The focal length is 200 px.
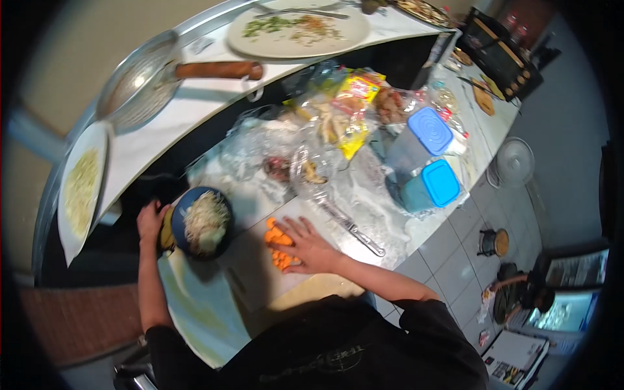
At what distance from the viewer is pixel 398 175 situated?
0.535 meters

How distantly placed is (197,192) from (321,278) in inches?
16.27

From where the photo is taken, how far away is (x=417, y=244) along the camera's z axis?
1.619 feet

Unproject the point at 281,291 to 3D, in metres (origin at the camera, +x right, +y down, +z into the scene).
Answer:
(-0.068, 0.247, 0.456)

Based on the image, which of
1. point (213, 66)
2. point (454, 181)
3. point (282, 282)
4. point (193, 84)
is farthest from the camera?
point (282, 282)

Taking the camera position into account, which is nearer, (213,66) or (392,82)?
(213,66)

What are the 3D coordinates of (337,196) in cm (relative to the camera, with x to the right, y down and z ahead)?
(7.5, 0.8, 52.6)

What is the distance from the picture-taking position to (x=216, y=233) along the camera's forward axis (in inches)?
17.76

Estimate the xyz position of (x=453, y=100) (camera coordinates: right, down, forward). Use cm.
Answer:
(54.5, -35.1, 55.1)

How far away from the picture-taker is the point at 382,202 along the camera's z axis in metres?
0.522

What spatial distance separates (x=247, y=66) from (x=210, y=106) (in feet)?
0.330

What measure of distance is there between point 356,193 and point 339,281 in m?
0.237

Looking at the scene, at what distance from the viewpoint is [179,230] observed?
46.6 cm

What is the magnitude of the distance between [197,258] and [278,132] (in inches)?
16.06

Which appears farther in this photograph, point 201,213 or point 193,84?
point 201,213

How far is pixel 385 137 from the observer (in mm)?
572

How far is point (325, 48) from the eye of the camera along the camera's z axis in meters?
0.241

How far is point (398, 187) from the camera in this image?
0.533 meters

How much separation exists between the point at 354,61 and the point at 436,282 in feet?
5.277

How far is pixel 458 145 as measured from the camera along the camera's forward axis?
506 mm

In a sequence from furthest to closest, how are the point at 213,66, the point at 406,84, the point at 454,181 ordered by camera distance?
the point at 406,84 > the point at 454,181 > the point at 213,66

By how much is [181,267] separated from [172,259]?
1.52 inches
